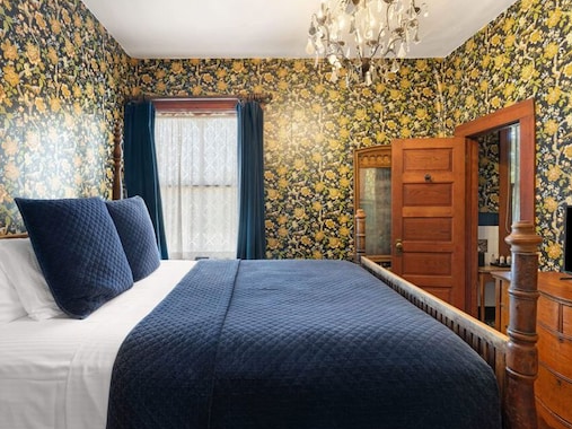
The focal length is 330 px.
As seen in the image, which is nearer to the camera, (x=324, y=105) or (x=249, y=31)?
(x=249, y=31)

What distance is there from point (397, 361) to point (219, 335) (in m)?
0.55

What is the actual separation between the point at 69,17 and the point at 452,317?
118 inches

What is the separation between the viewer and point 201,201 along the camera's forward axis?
3431 millimetres

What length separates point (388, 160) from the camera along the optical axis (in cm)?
334

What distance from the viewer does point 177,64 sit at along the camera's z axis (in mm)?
3360

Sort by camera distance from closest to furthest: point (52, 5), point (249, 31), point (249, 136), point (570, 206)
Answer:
point (570, 206)
point (52, 5)
point (249, 31)
point (249, 136)

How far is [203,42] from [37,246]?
2369 mm

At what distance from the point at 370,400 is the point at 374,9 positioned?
2606mm

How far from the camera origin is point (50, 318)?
1.33m

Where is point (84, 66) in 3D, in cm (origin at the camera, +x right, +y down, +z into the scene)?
(-154, -114, 253)

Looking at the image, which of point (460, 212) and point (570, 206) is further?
point (460, 212)

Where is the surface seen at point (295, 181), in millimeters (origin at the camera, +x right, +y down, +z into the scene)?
(99, -349, 3386)

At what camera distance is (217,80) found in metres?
3.34

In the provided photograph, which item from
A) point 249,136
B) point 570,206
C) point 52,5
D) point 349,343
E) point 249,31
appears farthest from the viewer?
point 249,136

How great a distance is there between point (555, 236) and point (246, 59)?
9.98 ft

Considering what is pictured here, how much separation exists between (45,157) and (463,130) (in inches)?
132

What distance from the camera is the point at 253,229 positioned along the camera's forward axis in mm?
3296

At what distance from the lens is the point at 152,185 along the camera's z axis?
3.29 meters

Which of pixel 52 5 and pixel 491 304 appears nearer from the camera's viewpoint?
pixel 52 5

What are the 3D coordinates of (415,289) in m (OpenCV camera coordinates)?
(0.64, 0.37, 1.60)

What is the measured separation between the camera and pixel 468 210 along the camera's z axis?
3053 mm

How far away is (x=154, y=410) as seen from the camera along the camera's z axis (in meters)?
0.97
